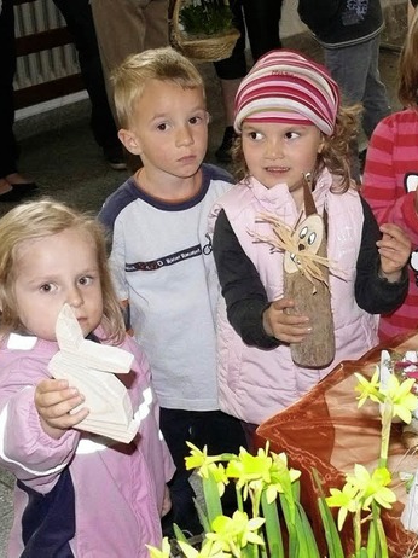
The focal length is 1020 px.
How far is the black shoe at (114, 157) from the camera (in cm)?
510.2
